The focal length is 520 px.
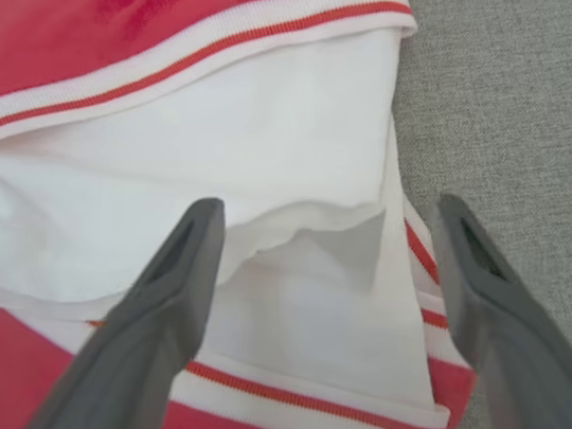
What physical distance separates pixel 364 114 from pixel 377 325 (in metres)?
0.060

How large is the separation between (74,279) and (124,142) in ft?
0.140

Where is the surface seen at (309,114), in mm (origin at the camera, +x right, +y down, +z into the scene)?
(7, -29, 150)

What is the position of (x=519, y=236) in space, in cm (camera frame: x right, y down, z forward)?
(7.4, 0.7, 15.6)

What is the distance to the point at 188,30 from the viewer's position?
6.41 inches

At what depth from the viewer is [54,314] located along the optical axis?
0.157m

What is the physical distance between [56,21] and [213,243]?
11.4cm

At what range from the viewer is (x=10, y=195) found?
162mm

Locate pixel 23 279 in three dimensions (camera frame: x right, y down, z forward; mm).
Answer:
(-73, 18, 154)

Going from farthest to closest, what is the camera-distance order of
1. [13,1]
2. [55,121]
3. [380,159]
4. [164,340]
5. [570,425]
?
1. [13,1]
2. [55,121]
3. [380,159]
4. [164,340]
5. [570,425]

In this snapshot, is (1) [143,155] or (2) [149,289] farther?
(1) [143,155]

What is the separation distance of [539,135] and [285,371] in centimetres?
11.1

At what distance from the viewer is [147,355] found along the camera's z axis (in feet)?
0.261

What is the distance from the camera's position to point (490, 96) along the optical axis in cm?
17.1

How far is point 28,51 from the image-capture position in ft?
0.566

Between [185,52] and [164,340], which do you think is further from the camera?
[185,52]

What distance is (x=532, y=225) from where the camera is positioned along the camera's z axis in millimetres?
156

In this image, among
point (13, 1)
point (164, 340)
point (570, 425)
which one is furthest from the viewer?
point (13, 1)

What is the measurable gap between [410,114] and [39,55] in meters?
0.122

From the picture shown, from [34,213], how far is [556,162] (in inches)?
6.40

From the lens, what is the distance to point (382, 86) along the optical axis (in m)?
0.148

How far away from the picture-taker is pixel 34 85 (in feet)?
0.556
